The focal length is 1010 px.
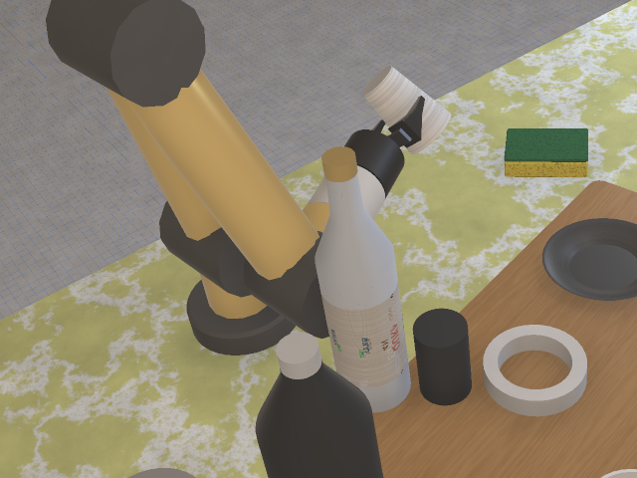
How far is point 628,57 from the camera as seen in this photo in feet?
4.891

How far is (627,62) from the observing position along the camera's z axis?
148.1cm

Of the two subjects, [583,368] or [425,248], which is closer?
[583,368]

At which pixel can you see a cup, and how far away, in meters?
[399,102], 1.195 meters

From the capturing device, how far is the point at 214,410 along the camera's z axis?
1.080 metres

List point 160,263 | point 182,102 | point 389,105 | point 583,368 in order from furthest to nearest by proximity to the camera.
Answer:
point 160,263 > point 389,105 > point 583,368 > point 182,102

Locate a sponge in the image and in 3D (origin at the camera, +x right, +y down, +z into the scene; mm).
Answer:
(546, 152), at (294, -111, 1289)

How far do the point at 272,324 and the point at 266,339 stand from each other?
19 mm

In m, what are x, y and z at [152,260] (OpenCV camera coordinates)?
(-0.211, 0.027, 1.288)

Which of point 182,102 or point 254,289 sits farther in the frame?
point 254,289

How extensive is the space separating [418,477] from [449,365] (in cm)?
11.3

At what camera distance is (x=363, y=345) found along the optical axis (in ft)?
3.214

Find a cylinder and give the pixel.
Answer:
(443, 356)

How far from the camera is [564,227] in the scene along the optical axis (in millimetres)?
1193

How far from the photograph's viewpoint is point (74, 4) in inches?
34.86

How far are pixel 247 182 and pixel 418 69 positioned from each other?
1.948 m

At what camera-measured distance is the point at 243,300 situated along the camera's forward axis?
1116 mm

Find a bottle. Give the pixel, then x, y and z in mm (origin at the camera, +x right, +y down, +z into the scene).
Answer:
(360, 290), at (39, 48, 933)

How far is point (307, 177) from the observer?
1.376 meters

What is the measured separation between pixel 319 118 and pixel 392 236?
4.919 ft

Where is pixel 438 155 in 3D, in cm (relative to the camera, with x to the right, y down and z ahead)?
(16.4, -11.3, 137.1)
